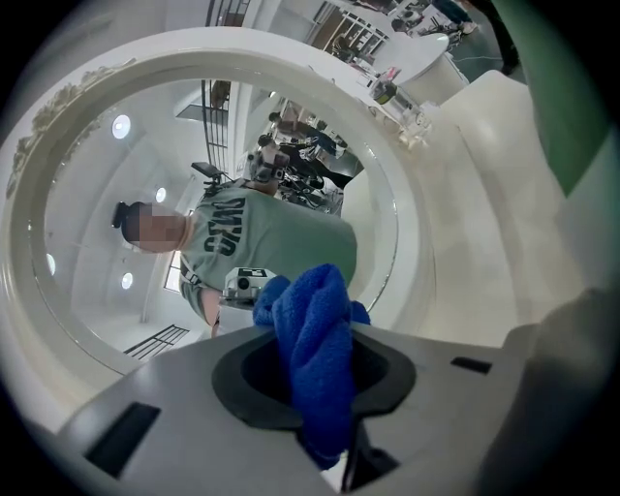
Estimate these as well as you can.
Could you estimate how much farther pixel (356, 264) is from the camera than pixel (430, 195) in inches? Around 12.1 in deeper.
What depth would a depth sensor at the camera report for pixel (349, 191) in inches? That's 29.6 in.
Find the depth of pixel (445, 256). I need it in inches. Somewhere near 7.9 in.
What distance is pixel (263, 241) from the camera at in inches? Pixel (263, 241) sits about 18.5 in away.
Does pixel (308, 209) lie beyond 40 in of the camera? No.
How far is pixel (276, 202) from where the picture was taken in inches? I'd say 21.5 in.
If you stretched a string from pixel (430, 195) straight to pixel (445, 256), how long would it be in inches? Roughly 5.4 in.
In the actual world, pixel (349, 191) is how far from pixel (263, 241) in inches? 21.4 in
